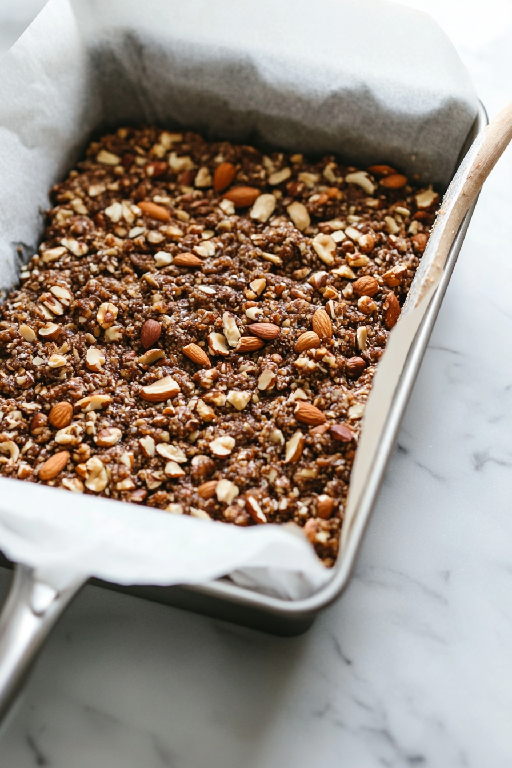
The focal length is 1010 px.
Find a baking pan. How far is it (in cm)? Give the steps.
Location: (306, 609)
Endpoints: (241, 620), (487, 118)
Apparent size = √((487 − 241)² + (620 − 118)²) = 559 px
Real size ≈ 30.0 cm
Depth = focal length × real size / apparent size = 1010 × 30.0 / 559 = 54.2 cm
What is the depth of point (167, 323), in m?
0.669
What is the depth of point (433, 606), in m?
0.616
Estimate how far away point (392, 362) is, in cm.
56.3
